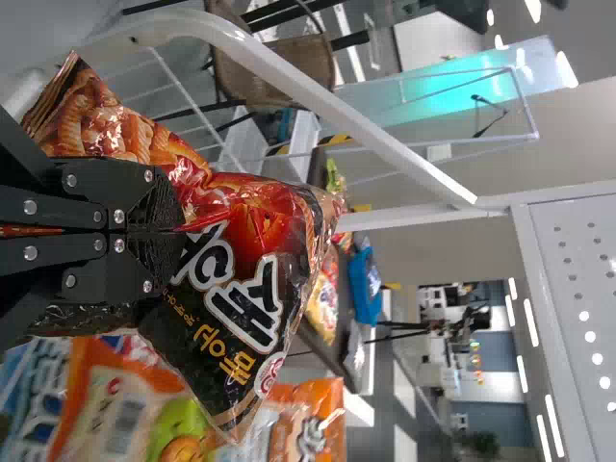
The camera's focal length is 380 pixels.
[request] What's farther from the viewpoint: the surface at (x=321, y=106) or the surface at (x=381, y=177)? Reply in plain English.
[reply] Probably the surface at (x=381, y=177).
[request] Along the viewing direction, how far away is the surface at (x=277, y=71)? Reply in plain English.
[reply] The surface at (x=277, y=71) sits about 0.27m away.
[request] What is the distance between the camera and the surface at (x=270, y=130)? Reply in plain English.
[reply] Around 2.78m.
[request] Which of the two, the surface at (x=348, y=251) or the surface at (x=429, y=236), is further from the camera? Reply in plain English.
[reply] Probably the surface at (x=429, y=236).
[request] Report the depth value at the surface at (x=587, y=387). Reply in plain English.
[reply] The camera is 0.26m from the surface at (x=587, y=387).
